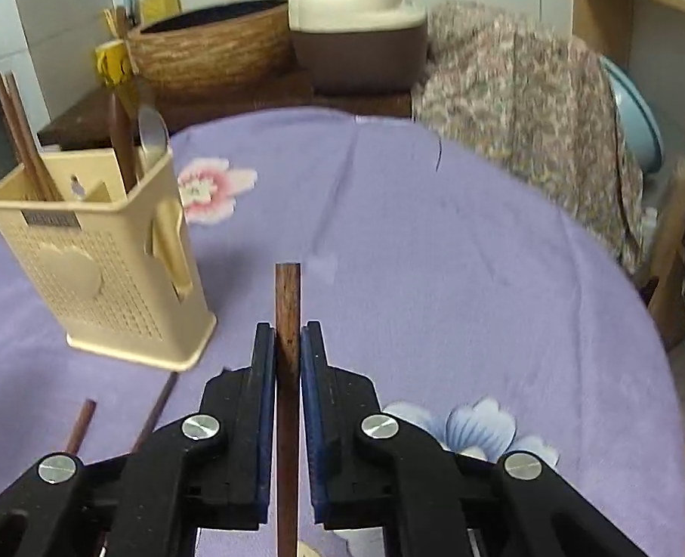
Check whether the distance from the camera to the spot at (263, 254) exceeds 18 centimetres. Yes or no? Yes.
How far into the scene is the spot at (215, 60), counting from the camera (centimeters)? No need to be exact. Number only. 76
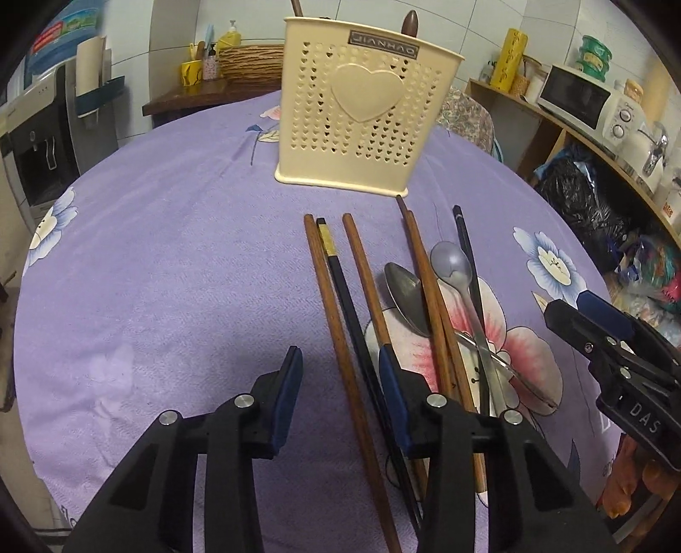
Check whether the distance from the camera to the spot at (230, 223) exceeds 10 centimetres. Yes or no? Yes.
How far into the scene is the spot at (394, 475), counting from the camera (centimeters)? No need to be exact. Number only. 10
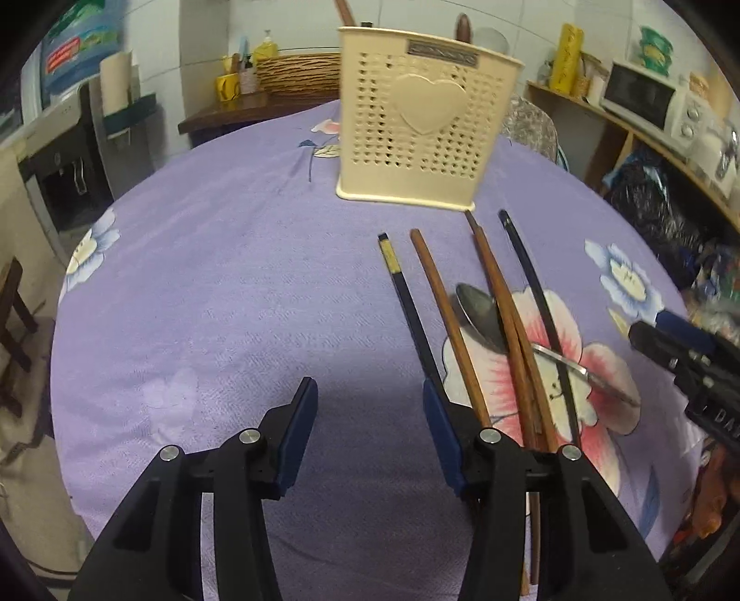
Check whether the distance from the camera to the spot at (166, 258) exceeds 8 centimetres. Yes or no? Yes.
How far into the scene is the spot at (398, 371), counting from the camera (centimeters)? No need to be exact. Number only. 14
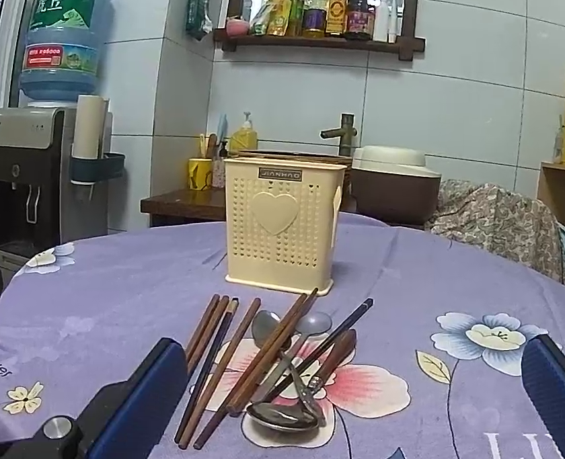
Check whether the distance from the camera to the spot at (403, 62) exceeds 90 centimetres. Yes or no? Yes.
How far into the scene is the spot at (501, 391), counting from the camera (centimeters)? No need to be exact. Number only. 28
